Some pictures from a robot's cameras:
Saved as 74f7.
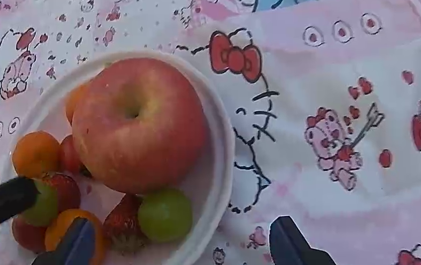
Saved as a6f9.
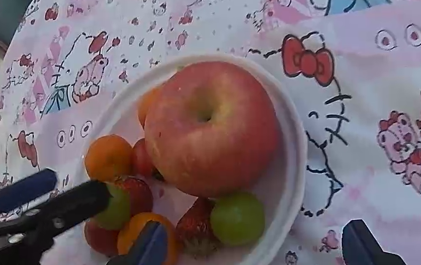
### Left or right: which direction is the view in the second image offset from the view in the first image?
Left.

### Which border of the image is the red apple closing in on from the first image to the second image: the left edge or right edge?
Right edge.

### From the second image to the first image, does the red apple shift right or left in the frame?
Left.

